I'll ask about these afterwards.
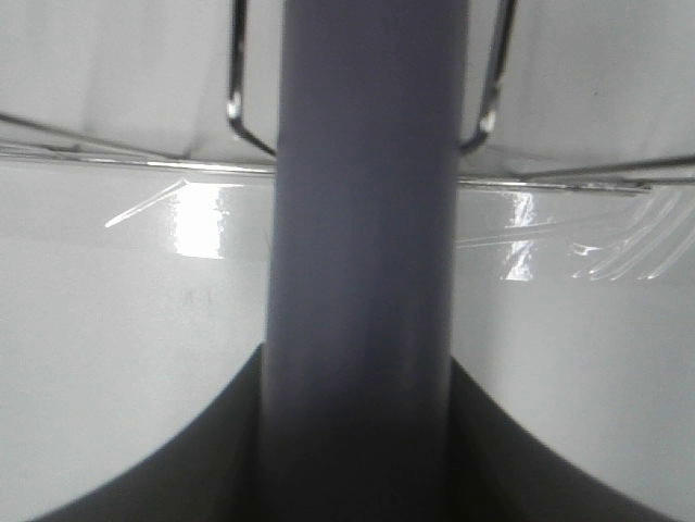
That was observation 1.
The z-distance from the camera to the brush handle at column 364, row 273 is 8 cm.
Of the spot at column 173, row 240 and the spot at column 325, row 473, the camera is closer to the spot at column 325, row 473.
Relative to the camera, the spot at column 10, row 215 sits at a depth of 19 cm.
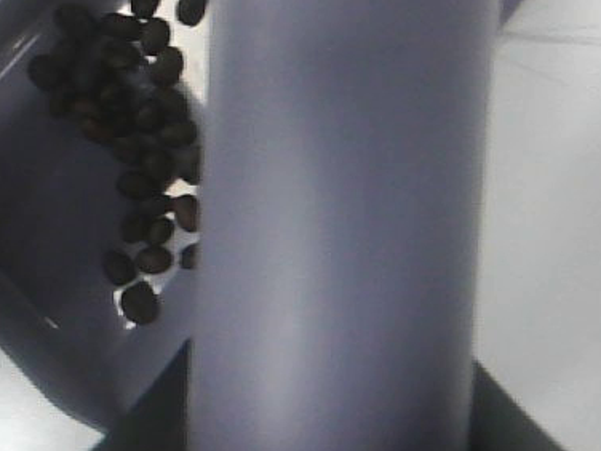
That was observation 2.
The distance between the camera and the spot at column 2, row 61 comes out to 25 cm.
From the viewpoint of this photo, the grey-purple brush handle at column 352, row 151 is 8 cm away.
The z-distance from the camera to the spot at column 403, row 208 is 8 cm.
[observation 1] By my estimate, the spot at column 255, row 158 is 19 cm from the camera.
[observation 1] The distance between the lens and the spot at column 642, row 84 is 18 cm.
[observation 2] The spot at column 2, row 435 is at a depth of 26 cm.
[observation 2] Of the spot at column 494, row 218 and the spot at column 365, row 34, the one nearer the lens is the spot at column 365, row 34.
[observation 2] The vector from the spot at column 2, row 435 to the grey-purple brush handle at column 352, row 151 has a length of 22 cm.
